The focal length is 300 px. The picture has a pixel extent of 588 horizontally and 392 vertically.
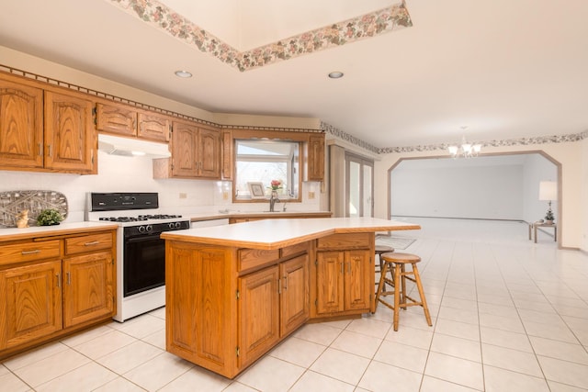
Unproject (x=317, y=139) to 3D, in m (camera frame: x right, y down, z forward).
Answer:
(0.38, -0.91, 4.75)

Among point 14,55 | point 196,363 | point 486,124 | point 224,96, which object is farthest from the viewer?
point 486,124

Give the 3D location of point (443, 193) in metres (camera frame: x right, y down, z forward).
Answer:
(6.73, -0.12, 13.35)

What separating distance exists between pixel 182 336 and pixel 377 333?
153cm

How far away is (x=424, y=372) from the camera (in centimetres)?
192

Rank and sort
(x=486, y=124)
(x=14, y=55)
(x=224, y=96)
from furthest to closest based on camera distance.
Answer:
1. (x=486, y=124)
2. (x=224, y=96)
3. (x=14, y=55)

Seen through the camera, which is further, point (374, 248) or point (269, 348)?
point (374, 248)

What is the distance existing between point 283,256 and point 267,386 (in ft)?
2.71

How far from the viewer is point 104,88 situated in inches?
127

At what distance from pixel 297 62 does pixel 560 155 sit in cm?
662

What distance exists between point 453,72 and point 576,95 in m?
2.05

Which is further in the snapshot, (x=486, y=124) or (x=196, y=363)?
(x=486, y=124)

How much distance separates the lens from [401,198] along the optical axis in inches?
565

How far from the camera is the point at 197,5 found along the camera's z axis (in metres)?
2.48

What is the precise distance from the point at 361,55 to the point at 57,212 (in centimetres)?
316

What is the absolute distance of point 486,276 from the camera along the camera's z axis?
414cm

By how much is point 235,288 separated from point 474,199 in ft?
44.8

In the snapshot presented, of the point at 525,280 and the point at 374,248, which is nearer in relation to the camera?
the point at 374,248

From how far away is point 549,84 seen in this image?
343cm

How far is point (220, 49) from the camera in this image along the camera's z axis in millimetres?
2832

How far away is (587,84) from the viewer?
3430 millimetres

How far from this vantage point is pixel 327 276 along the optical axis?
2.61 meters

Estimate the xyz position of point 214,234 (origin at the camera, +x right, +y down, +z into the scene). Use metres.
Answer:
(-0.53, 0.26, 1.97)
